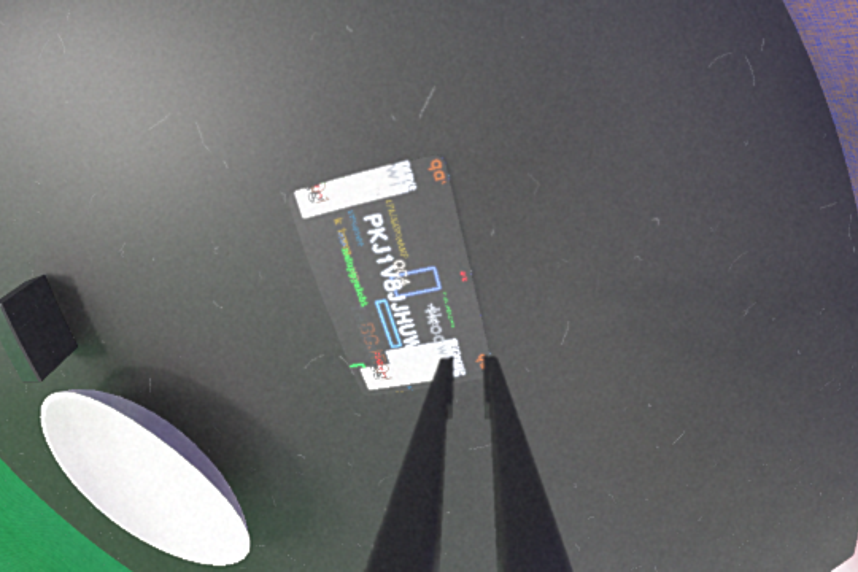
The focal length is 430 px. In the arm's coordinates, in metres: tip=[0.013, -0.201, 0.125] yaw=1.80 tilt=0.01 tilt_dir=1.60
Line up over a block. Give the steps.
Block: pixel (32, 329)
Going straight down, the gripper lands at: (466, 282)
Offset right in the image ~ -0.208 m
Offset up in the image ~ -0.011 m
Image right, in the arm's axes = (cos(yaw), sin(yaw)) = (cos(1.80), sin(1.80)) = (-0.227, 0.974)
Image up, in the arm's axes = (-sin(yaw), cos(yaw)) = (-0.974, -0.227)
Move = offset right * image right + offset up * image up = -0.208 * (-0.227, 0.974) + (-0.011) * (-0.974, -0.227) = (0.058, -0.200) m
New position = tip + move = (0.013, -0.201) + (0.058, -0.200) = (0.071, -0.401) m
Distance to move = sqrt(0.058**2 + (-0.200)**2) = 0.208 m
Already lined up (within 0.02 m)? 0.208 >= 0.02, so no
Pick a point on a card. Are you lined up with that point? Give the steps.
Card: pixel (394, 274)
Going straight down, the gripper lands at: (466, 282)
Offset right in the image ~ -0.024 m
Offset up in the image ~ 0.004 m
Image right, in the arm's axes = (cos(yaw), sin(yaw)) = (cos(1.80), sin(1.80)) = (-0.227, 0.974)
Image up, in the arm's axes = (-sin(yaw), cos(yaw)) = (-0.974, -0.227)
Move = offset right * image right + offset up * image up = -0.024 * (-0.227, 0.974) + 0.004 * (-0.974, -0.227) = (0.002, -0.024) m
New position = tip + move = (0.013, -0.201) + (0.002, -0.024) = (0.015, -0.225) m
Distance to move = sqrt(0.002**2 + (-0.024)**2) = 0.024 m
Lined up (within 0.02 m)? 0.024 >= 0.02, so no
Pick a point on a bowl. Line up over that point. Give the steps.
Bowl: pixel (145, 475)
Going straight down, the gripper lands at: (466, 282)
Offset right in the image ~ -0.202 m
Offset up in the image ~ -0.130 m
Image right, in the arm's axes = (cos(yaw), sin(yaw)) = (cos(1.80), sin(1.80)) = (-0.227, 0.974)
Image up, in the arm's axes = (-sin(yaw), cos(yaw)) = (-0.974, -0.227)
Move = offset right * image right + offset up * image up = -0.202 * (-0.227, 0.974) + (-0.130) * (-0.974, -0.227) = (0.172, -0.167) m
New position = tip + move = (0.013, -0.201) + (0.172, -0.167) = (0.185, -0.368) m
Distance to move = sqrt(0.172**2 + (-0.167)**2) = 0.240 m
Already lined up (within 0.02 m)? 0.240 >= 0.02, so no
